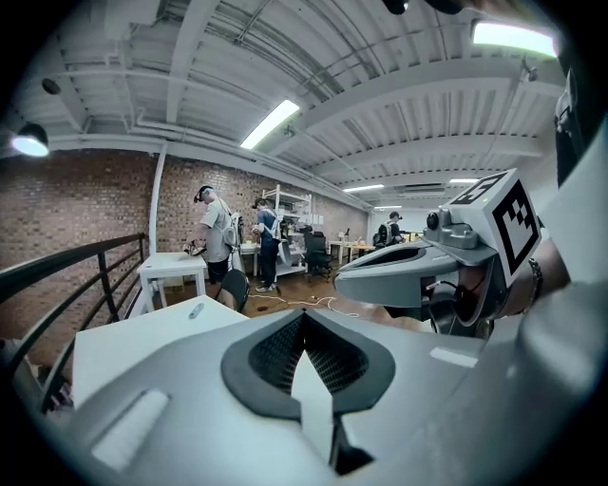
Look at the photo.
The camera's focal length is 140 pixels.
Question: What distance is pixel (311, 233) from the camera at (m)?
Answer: Roughly 3.36 m.

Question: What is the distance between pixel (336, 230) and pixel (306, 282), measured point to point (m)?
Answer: Approximately 2.85 m.

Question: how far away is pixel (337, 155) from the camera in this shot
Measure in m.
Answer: About 3.09 m.

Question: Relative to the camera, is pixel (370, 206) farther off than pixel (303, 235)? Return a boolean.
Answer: True

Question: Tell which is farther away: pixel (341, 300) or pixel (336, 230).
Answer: Pixel (336, 230) is further away.

